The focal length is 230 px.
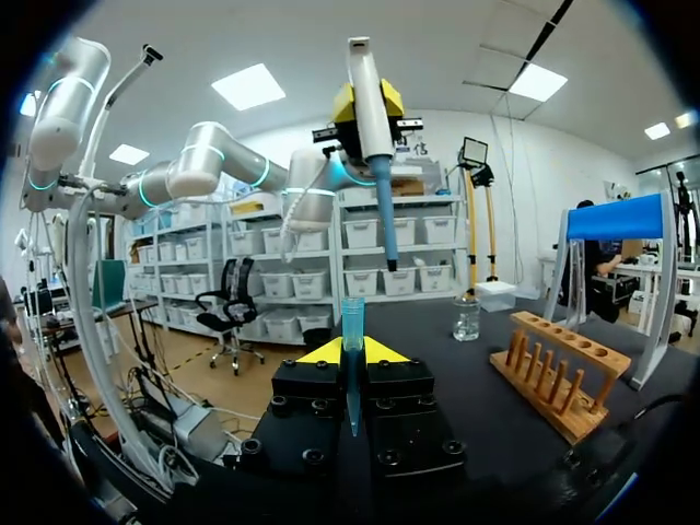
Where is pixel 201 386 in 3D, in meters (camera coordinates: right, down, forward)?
(-1.160, 0.995, 1.254)

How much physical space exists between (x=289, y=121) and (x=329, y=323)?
8.060 ft

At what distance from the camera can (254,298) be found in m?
2.07

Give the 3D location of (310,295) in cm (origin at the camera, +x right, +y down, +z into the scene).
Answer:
(-38.8, 35.1, 196.8)

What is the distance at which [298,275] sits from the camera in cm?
193.9

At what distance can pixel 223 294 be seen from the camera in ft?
6.19

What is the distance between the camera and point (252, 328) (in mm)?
2106

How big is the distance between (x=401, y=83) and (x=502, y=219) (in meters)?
1.86

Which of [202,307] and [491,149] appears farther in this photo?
[491,149]

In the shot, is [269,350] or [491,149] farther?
[491,149]

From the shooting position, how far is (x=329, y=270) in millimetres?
2122

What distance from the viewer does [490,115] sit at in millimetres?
2227

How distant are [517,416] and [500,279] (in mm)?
2555

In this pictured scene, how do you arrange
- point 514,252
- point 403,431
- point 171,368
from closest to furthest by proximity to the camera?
point 403,431 < point 171,368 < point 514,252

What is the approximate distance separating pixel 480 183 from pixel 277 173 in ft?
6.53

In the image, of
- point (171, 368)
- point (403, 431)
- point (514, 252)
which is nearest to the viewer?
point (403, 431)

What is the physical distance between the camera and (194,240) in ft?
7.10

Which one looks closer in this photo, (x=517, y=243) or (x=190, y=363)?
(x=190, y=363)

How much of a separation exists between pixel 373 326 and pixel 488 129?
2.93 metres

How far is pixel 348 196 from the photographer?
196.3 centimetres

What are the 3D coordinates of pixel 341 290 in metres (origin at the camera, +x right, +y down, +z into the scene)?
(-0.111, 0.300, 1.979)

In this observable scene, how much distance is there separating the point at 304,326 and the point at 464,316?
185.8 centimetres

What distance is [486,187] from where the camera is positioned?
1894mm
